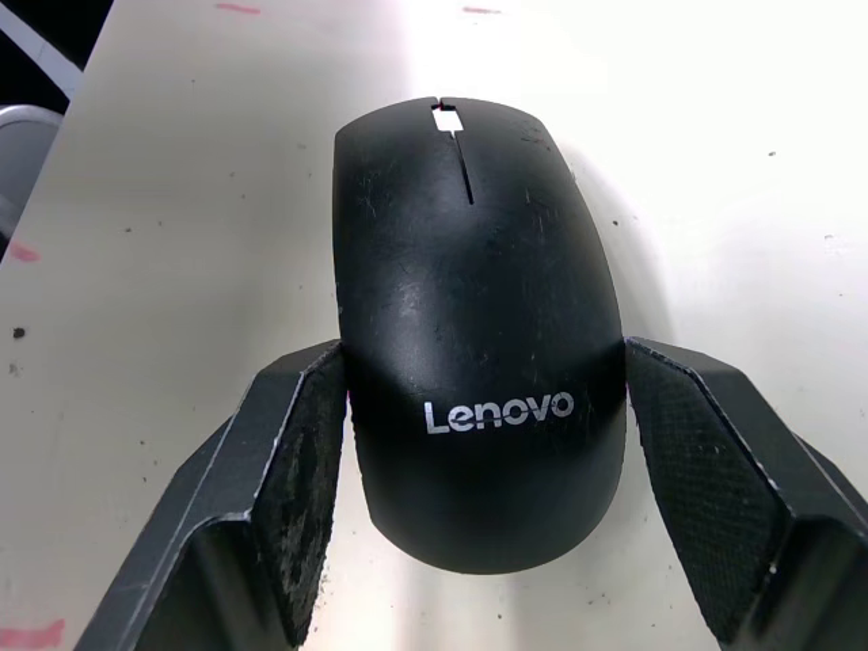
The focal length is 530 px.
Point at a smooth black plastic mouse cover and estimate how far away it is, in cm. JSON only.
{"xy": [480, 324], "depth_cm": 8.8}
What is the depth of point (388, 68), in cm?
17.4
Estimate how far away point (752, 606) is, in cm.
6.0
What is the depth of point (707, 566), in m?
0.068
